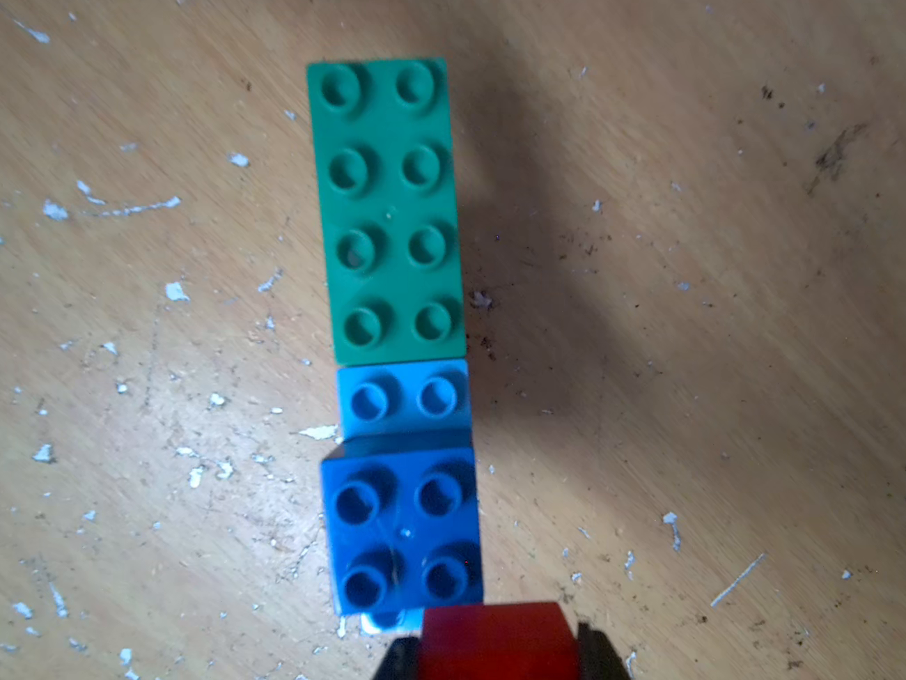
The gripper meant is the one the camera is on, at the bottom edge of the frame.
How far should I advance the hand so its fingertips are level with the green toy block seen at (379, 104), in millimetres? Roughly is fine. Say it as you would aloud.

sixty millimetres

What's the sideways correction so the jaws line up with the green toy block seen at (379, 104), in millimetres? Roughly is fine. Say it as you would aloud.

left by twenty-four millimetres

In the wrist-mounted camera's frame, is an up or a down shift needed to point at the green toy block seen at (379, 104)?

up

